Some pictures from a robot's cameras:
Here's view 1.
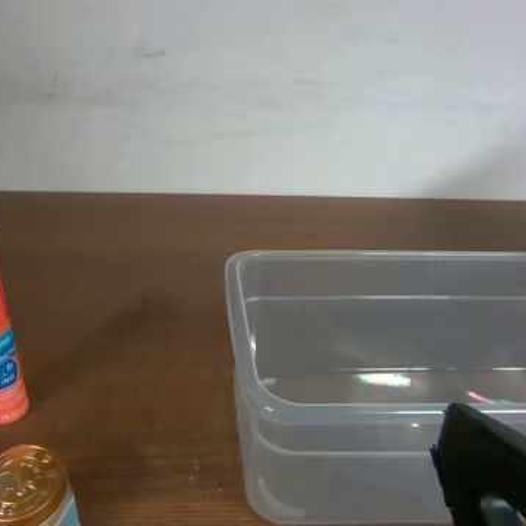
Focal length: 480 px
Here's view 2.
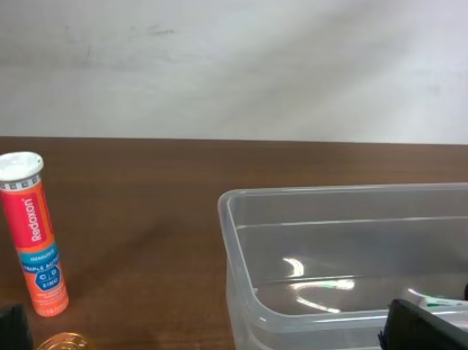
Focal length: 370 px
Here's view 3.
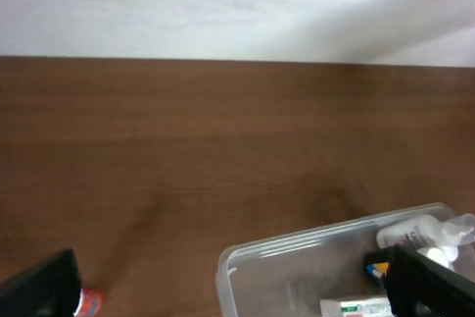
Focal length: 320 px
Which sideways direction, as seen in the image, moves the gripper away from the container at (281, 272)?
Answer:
left
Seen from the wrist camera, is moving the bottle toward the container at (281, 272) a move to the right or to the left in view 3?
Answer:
left
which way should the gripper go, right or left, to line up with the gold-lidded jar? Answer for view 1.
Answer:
left
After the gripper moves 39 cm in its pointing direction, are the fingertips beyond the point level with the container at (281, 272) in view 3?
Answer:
yes
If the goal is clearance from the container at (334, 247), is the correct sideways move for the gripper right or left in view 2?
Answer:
left
